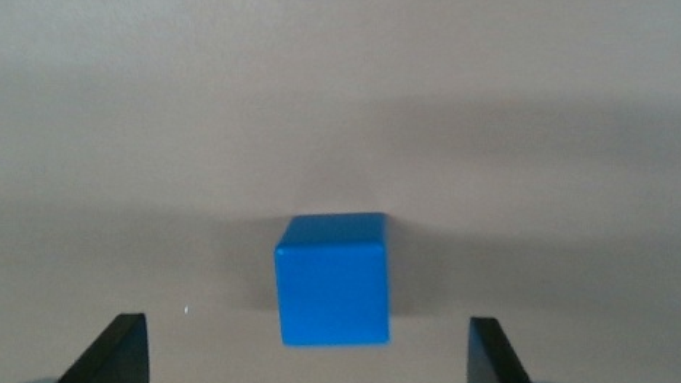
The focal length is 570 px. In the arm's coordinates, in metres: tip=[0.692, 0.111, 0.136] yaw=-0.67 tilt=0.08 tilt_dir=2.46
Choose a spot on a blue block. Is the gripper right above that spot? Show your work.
Blue block: at (333, 284)
Where the gripper would land: (343, 226)
Error right in the image ~ -0.004 m
Error up in the image ~ -0.022 m
Image right, in the arm's axes = (cos(yaw), sin(yaw)) = (cos(-0.67), sin(-0.67)) = (0.784, -0.621)
Image up, in the arm's axes = (-sin(yaw), cos(yaw)) = (0.621, 0.784)
Move = error right * image right + error up * image up = -0.004 * (0.784, -0.621) + (-0.022) * (0.621, 0.784) = (-0.017, -0.015) m
Goal = tip + move = (0.692, 0.111) + (-0.017, -0.015) = (0.675, 0.096) m
Distance to move = sqrt((-0.017)**2 + (-0.015)**2) = 0.023 m
Lined up (within 0.02 m)? 0.023 >= 0.02, so no
